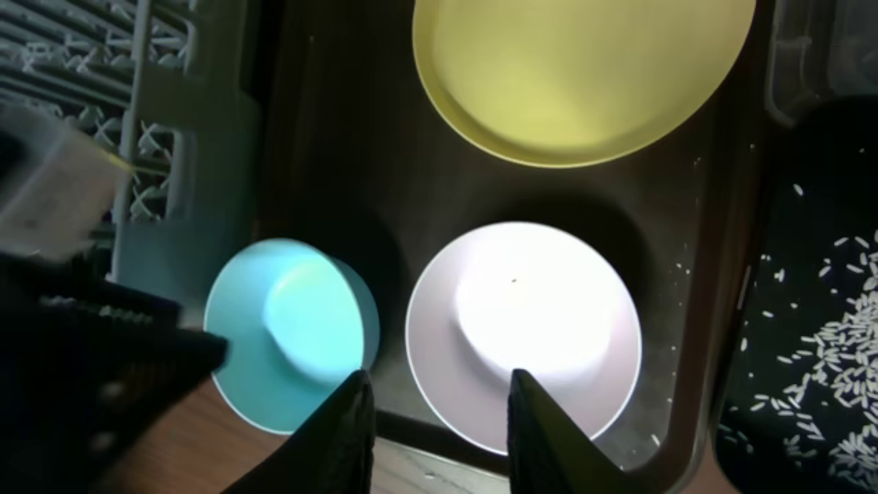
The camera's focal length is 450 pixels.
<question>The white bowl at (523, 306) — how far ahead of the fingertips along the approach axis?
A: 11 in
B: 6 in
C: 18 in
D: 31 in</question>
<answer>B</answer>
<question>My fingers vs the white bowl at (523, 306): how far apart, left to right?
A: 2 in left
B: 2 in right</question>
<answer>B</answer>
